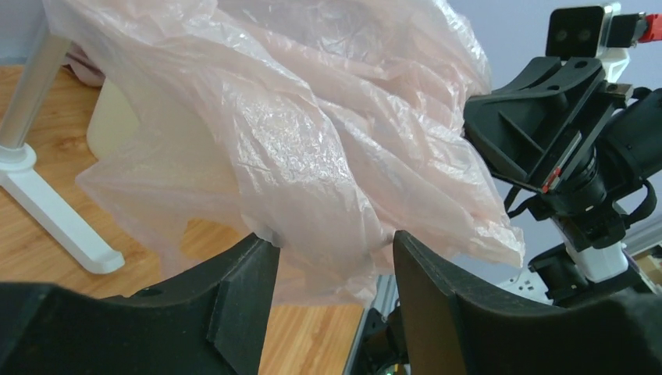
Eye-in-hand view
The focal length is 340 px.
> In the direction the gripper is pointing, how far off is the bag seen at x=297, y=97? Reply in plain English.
Moving straight along its axis, the tool tip reaches the level of the bag seen at x=297, y=97 after 2.6 centimetres.
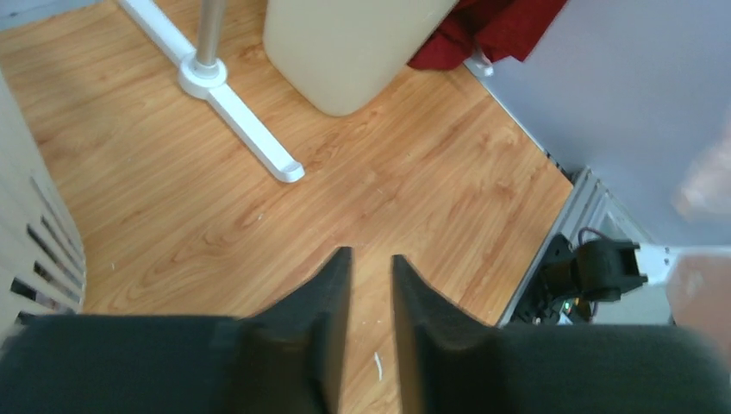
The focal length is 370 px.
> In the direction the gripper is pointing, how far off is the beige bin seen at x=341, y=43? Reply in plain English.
Moving straight along its axis, the tool tip reaches the level of the beige bin seen at x=341, y=43 after 35.0 centimetres.
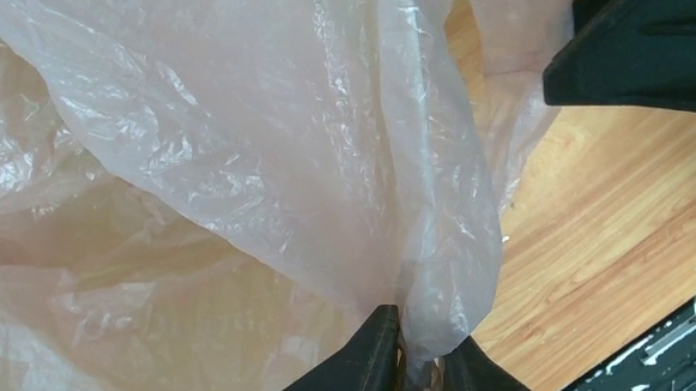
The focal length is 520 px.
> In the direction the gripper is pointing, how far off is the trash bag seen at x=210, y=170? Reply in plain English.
Moving straight along its axis, the tool tip reaches the level of the trash bag after 6.9 centimetres.
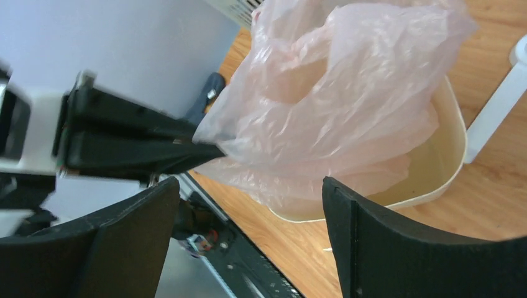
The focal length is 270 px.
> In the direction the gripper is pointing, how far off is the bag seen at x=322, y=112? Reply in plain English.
Moving straight along its axis, the tool tip reaches the level of the bag after 6.7 centimetres.
